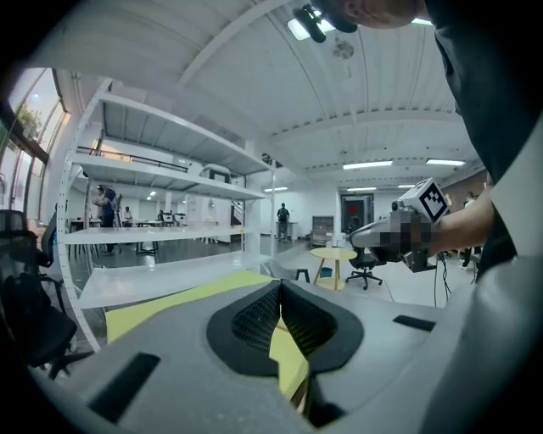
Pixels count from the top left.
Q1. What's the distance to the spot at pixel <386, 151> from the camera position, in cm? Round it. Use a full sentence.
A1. From where the picture was taken, the spot at pixel <386, 151> is about 251 cm away.

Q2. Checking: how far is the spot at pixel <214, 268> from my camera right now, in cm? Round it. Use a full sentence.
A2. The spot at pixel <214, 268> sits 120 cm from the camera.

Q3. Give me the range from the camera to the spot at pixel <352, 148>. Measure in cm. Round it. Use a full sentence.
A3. The distance from the camera to the spot at pixel <352, 148> is 273 cm.

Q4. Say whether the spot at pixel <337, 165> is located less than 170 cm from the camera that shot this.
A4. No.

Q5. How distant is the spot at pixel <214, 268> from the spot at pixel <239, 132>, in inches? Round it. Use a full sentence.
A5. The estimated distance from the spot at pixel <214, 268> to the spot at pixel <239, 132> is 84 in.

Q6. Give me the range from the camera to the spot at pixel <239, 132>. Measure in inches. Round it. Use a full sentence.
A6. The distance between the lens and the spot at pixel <239, 132> is 77 in.

